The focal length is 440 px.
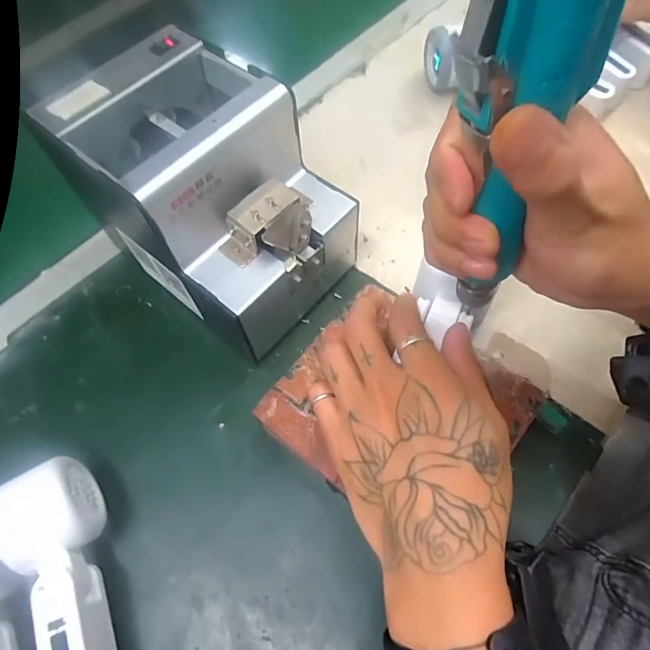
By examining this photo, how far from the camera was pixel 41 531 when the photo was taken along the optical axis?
0.855 feet

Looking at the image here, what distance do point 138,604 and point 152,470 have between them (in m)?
0.082

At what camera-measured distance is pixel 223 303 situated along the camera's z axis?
28.7cm

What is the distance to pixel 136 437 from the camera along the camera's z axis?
0.328 m

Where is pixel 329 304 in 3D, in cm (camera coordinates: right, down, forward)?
(0.4, -1.7, 37.3)

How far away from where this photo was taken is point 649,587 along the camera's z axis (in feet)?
1.112

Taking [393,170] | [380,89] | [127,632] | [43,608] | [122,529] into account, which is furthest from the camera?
[380,89]

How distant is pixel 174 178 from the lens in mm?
254

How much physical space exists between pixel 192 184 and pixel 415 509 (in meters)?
0.216

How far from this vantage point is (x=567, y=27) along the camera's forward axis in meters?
0.130

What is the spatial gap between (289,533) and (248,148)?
254 mm

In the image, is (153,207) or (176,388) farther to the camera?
(176,388)

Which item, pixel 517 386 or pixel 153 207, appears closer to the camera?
pixel 153 207

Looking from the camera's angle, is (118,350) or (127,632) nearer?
(127,632)

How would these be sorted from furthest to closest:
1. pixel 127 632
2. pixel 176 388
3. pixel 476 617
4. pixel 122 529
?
1. pixel 176 388
2. pixel 122 529
3. pixel 127 632
4. pixel 476 617

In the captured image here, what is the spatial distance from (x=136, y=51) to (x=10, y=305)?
238mm

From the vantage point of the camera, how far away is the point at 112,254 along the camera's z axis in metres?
0.401

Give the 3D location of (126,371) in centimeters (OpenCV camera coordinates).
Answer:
(-15.7, 3.7, 35.2)

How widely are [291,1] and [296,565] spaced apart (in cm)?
142.1

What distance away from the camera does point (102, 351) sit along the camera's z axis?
0.359 m

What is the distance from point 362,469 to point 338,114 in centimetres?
38.4

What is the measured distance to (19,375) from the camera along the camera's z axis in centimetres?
35.0

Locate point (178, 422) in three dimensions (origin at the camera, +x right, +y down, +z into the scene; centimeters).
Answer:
(-10.9, 7.2, 33.1)
